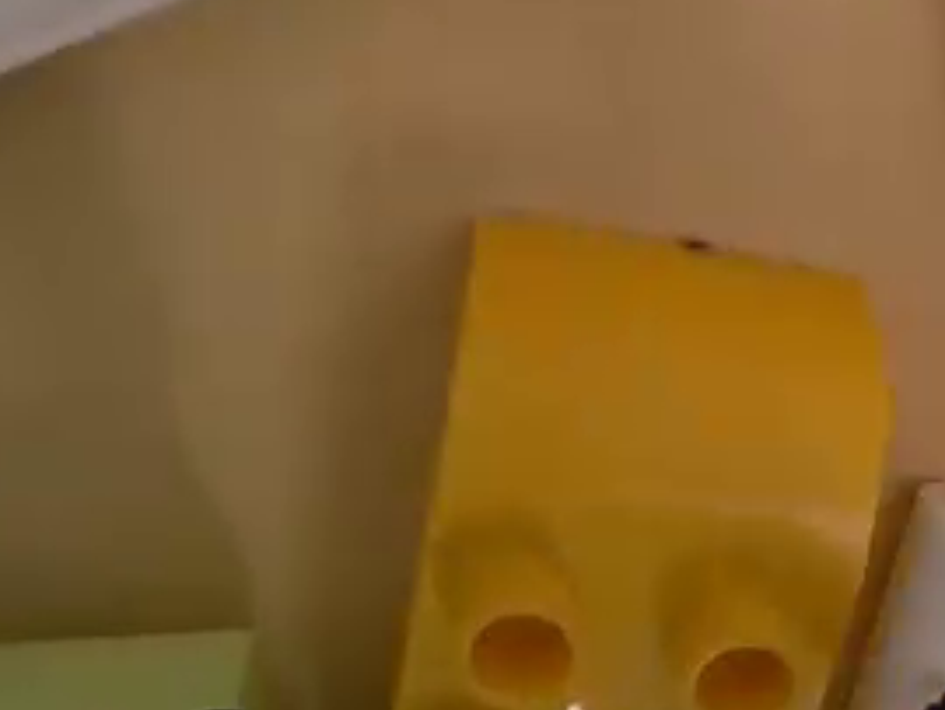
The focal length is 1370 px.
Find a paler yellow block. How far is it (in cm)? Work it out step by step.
Position in the image: (666, 438)
Edge pixels: (426, 556), (847, 631)
Size in the image = √((847 - 426)² + (631 - 556)²) = 428 px
Real size ≈ 3.1 cm
Distance = focal length × real size / size in the image = 1370 × 3.1 / 428 = 9.9 cm
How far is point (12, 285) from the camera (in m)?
0.111
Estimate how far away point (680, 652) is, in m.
0.099
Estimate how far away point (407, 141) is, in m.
0.107
